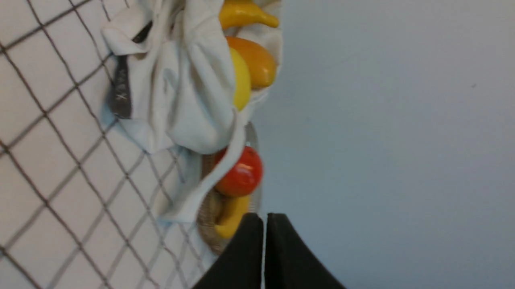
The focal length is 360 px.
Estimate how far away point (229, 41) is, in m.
0.411
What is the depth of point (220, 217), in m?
0.526
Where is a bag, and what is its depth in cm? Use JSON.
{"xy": [174, 82], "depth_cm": 35.1}
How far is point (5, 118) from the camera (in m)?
0.214
